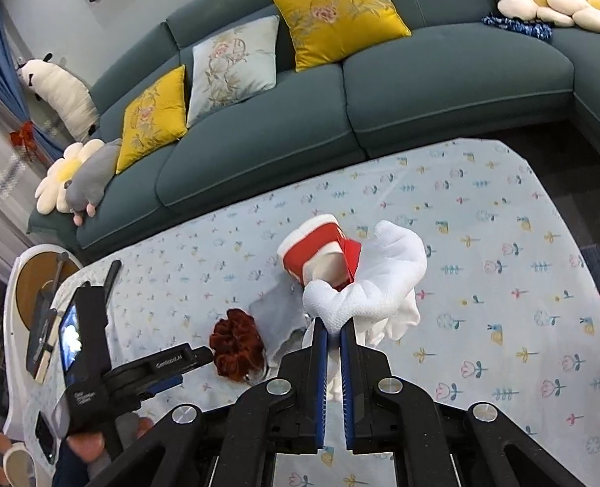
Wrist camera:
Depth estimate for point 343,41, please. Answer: ~34.8 inches
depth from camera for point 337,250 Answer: ~12.0 inches
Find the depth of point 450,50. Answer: ~26.0 inches
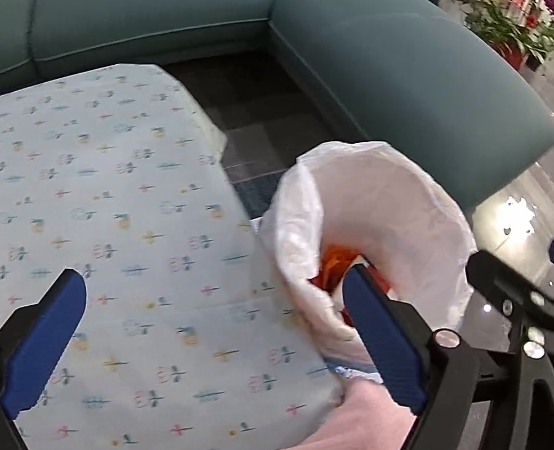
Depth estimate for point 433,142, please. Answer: ~23.8 inches
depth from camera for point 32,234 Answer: ~11.8 inches
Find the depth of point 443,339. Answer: ~3.2 inches
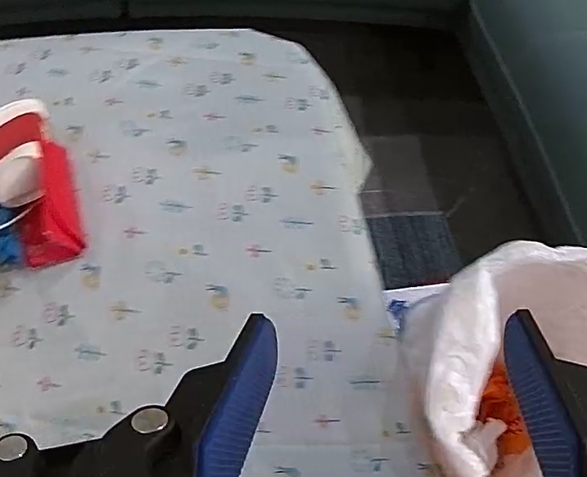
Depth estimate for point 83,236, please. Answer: ~14.3 inches
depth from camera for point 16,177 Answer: ~13.3 inches
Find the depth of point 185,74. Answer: ~18.3 inches
